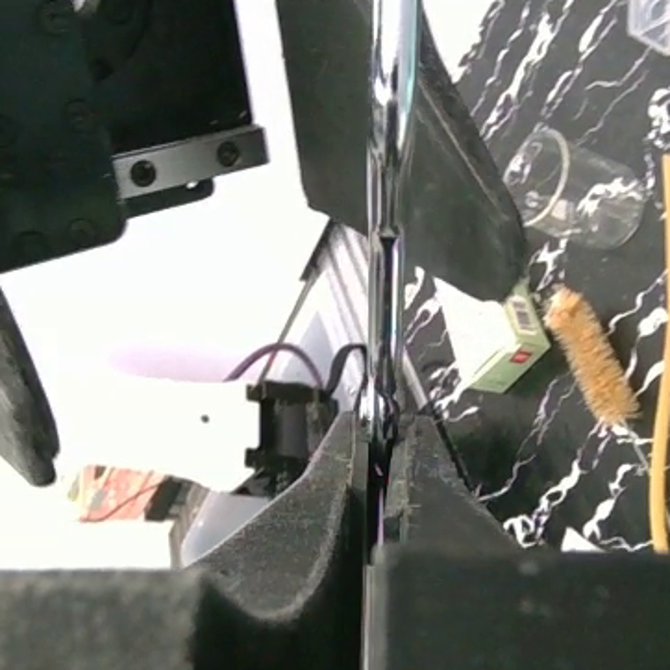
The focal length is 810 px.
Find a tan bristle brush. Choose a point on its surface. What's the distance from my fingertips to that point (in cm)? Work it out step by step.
Where the fingertips would meet: pixel (386, 431), depth: about 14.9 cm
Tan bristle brush: pixel (572, 319), depth: about 48.2 cm
Forward = object depth - fingertip depth = 48.2 - 14.9 = 33.3 cm
Right of the fingertips: about 9.4 cm
Down from the fingertips: about -2.8 cm
Straight-line distance = sqrt(forward^2 + right^2 + down^2) = sqrt(33.3^2 + 9.4^2 + (-2.8)^2) = 34.7 cm
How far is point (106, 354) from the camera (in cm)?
86.3
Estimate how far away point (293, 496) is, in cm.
10.1
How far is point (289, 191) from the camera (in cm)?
81.7
